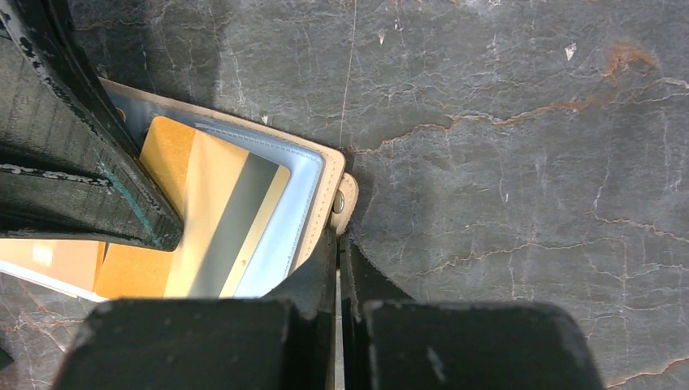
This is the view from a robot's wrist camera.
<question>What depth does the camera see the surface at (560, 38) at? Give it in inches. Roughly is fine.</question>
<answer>About 5 in from the camera.</answer>
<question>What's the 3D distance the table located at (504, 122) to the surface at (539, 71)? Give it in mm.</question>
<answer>About 23 mm, straight-line.</answer>
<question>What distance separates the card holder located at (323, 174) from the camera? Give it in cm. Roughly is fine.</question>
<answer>Close to 14 cm.</answer>
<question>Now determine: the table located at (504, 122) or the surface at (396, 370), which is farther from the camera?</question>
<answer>The table located at (504, 122) is further.</answer>
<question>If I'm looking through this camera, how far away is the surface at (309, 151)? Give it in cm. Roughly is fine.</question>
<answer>That's 14 cm.</answer>
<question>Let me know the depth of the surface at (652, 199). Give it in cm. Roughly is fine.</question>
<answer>Depth: 14 cm.</answer>
